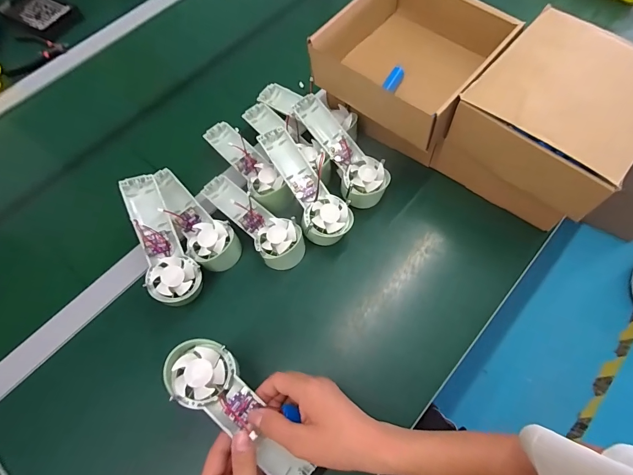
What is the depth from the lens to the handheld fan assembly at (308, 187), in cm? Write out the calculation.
Edges: (279, 127), (336, 243)
Actual span across the view ≈ 17.6 cm
Span in pixels = √((336 − 279)² + (243 − 127)²) = 129 px
Focal length ≈ 350 px
Depth = focal length × actual span ÷ span in pixels = 350 × 17.6 ÷ 129 = 47.8 cm
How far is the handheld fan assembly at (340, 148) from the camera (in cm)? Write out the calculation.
Edges: (311, 94), (378, 203)
Actual span across the view ≈ 18.2 cm
Span in pixels = √((378 − 311)² + (203 − 94)²) = 128 px
Depth = focal length × actual span ÷ span in pixels = 350 × 18.2 ÷ 128 = 49.8 cm
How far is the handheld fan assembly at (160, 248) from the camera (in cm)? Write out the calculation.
Edges: (123, 179), (186, 304)
Actual span across the view ≈ 18.0 cm
Span in pixels = √((186 − 123)² + (304 − 179)²) = 140 px
Depth = focal length × actual span ÷ span in pixels = 350 × 18.0 ÷ 140 = 45.0 cm
